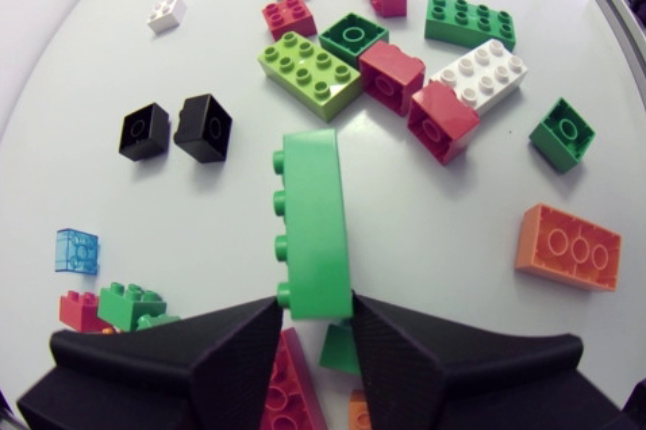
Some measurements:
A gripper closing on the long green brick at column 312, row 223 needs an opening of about 2.2cm.
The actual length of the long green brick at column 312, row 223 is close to 6.9cm.
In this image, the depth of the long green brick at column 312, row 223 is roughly 10.9cm.
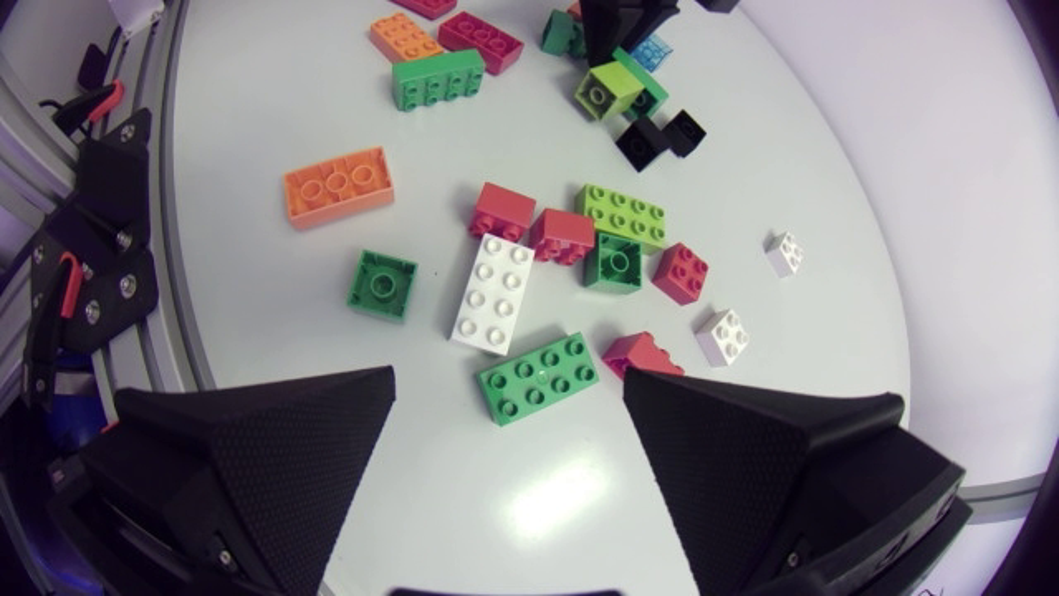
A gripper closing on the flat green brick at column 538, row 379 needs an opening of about 3.1cm.
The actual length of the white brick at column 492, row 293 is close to 6.2cm.
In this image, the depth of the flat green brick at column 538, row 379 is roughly 19.9cm.
